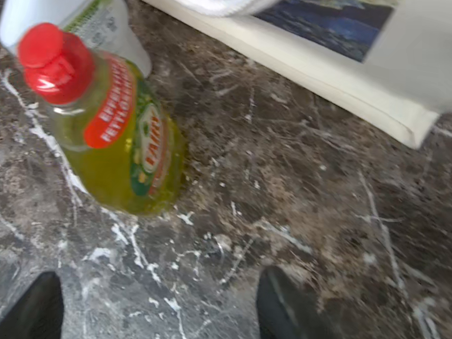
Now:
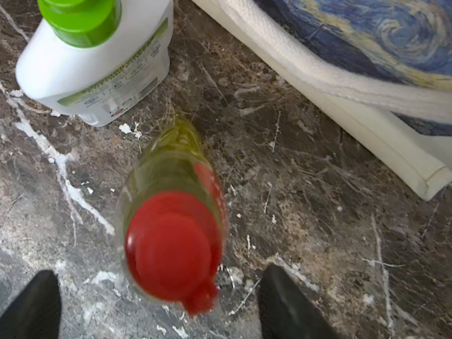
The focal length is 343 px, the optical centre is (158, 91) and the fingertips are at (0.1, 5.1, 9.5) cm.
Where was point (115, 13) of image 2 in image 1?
out of view
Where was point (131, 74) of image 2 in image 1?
[94, 41]
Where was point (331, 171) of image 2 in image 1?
[309, 134]
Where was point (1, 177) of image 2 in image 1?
[17, 174]
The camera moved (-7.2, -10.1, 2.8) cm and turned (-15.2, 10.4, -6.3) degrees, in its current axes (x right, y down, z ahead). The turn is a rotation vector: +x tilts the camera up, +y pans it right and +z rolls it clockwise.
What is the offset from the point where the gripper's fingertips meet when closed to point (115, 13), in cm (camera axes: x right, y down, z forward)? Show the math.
Match in image 1: out of view, so can't triangulate
Estimated depth ≈ 13.2 cm
Right of the camera ≈ -1.7 cm
Down from the camera ≈ -2.8 cm
From the fingertips = (right, down, depth) − fingertips = (-1.7, -2.8, 13.2) − (0.1, 5.1, 9.5) = (-1.8, -7.9, 3.7) cm
If I closed now, would that point be between the fingertips? no
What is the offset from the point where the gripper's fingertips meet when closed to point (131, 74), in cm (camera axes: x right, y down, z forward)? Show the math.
Match in image 1: (94, 41)
Lens distortion: small
With the camera's turn undone = (94, 41) rotated by (15.2, -10.4, 6.3) degrees = (30, -76)
Shift in y = -76 − 74 = -150 px
Pixels from centre = -76 − 91 = -167 px
Depth = (focal length × move down − pixels from centre × move ahead) ÷ shift = (343 × (-10.1) − (-167) × 2.8) ÷ (-150) = (-3464.3 − (-467.6)) ÷ (-150) = -2996.7 ÷ (-150) = 20.0 cm
Right of the camera = (x − centre x) × depth ÷ focal length = (131 − 158) × 20.0 ÷ 343 = -1.6 cm
Down from the camera = (y − centre y) × depth ÷ focal length = (74 − 91) × 20.0 ÷ 343 = -1.0 cm
From the fingertips = (right, down, depth) − fingertips = (-1.6, -1.0, 20.0) − (0.1, 5.1, 9.5) = (-1.7, -6.1, 10.5) cm
If I closed now, would that point be between the fingertips? no
